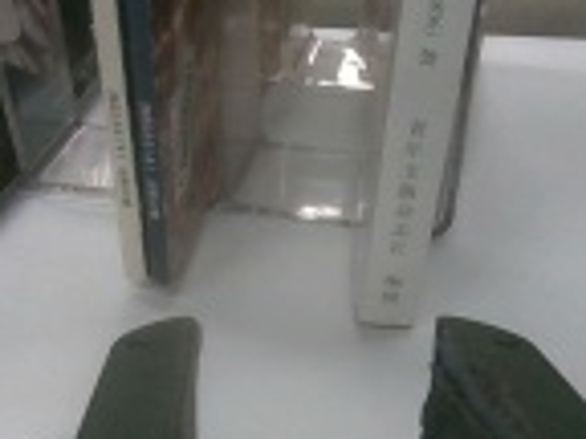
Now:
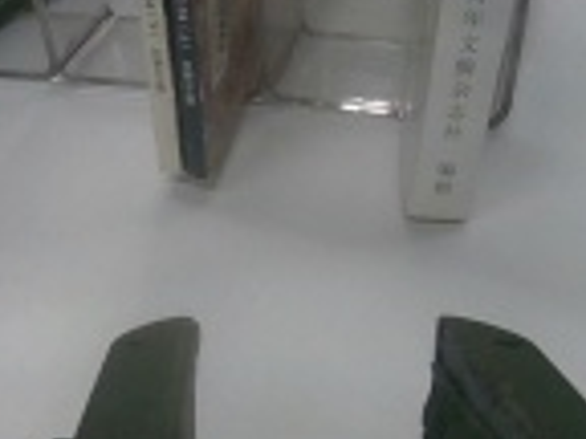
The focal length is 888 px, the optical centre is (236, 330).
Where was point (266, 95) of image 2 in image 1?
[226, 203]
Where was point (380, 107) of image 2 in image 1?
[332, 215]
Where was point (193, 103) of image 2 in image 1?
[157, 217]
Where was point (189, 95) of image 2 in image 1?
[153, 210]
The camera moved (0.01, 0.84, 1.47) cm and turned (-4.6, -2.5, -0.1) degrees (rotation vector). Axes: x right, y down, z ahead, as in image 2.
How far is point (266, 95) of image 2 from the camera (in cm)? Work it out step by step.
Match in image 1: (226, 203)
Lens distortion: small
With the camera's turn undone = (226, 203) rotated by (4.6, 2.5, 0.1) degrees = (265, 129)
Parallax in y = 129 - 95 = 34 px
Pixels from centre = 129 - 330 = -201 px
Depth = (focal length × move down - pixels from centre × move ahead) / parallax = (888 × 0.84 - (-201) × 1.47) / 34 = (745.92 - (-295.47)) / 34 = 1041.39 / 34 = 30.6 cm
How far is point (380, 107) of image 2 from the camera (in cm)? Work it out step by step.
Match in image 1: (332, 215)
Lens distortion: small
With the camera's turn undone = (332, 215) rotated by (4.6, 2.5, 0.1) degrees = (373, 141)
Parallax in y = 141 - 107 = 34 px
Pixels from centre = 141 - 330 = -189 px
Depth = (focal length × move down - pixels from centre × move ahead) / parallax = (888 × 0.84 - (-189) × 1.47) / 34 = (745.92 - (-277.83)) / 34 = 1023.75 / 34 = 30.1 cm
